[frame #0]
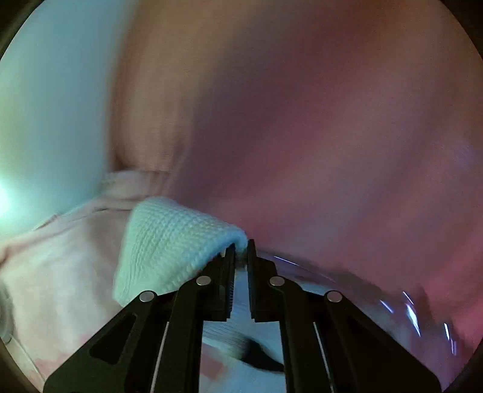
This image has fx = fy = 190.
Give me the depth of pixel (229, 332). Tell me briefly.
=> Estimated at 23.8 centimetres.
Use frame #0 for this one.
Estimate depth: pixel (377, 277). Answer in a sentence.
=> The depth is 28.1 centimetres.
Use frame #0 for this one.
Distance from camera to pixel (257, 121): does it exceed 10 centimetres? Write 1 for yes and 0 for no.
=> 1
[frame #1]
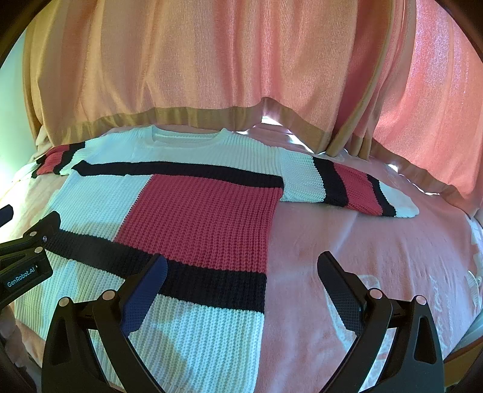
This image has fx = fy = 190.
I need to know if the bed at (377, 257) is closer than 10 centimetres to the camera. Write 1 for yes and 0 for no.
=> 0
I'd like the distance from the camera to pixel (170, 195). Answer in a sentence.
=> I'd say 29.0 centimetres.
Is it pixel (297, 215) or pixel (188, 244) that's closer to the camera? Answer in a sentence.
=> Pixel (188, 244) is closer.
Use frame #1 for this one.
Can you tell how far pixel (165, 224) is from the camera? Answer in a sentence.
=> The camera is 24.5 centimetres from pixel (165, 224).
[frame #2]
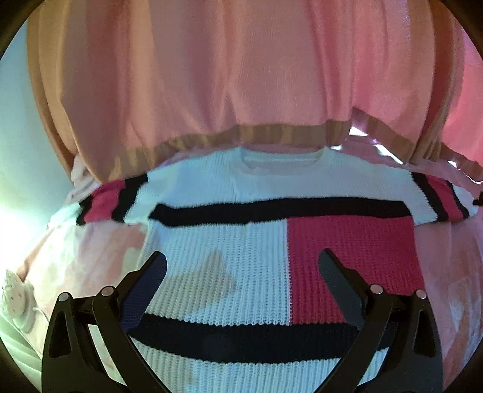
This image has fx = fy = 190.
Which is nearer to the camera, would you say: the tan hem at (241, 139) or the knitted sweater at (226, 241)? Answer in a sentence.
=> That's the knitted sweater.
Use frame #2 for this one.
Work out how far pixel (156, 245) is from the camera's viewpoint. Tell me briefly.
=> Approximately 27.6 centimetres.
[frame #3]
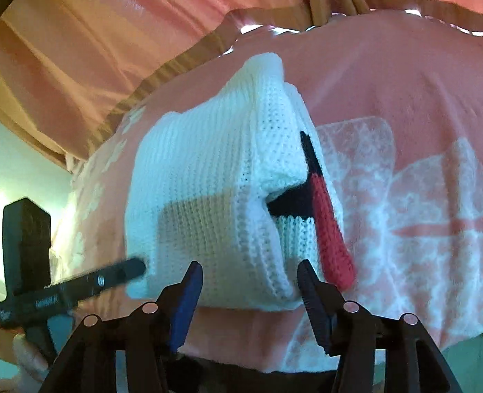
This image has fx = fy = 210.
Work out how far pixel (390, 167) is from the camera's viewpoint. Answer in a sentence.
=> That's 14.5 centimetres.
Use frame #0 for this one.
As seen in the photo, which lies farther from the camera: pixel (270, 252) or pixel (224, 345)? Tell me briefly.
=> Pixel (270, 252), I'd say.
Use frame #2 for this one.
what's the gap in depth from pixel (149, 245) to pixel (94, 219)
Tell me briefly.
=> 5.2 centimetres, approximately.
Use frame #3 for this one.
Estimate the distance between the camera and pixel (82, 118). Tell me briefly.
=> About 54.9 centimetres.
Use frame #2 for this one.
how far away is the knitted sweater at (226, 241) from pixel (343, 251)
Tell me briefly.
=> About 17.3 centimetres, straight-line.
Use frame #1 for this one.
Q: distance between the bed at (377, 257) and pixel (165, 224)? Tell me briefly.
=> Roughly 33.9 centimetres.
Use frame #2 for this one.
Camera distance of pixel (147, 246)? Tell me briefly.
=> Somewhere near 27.5 centimetres.
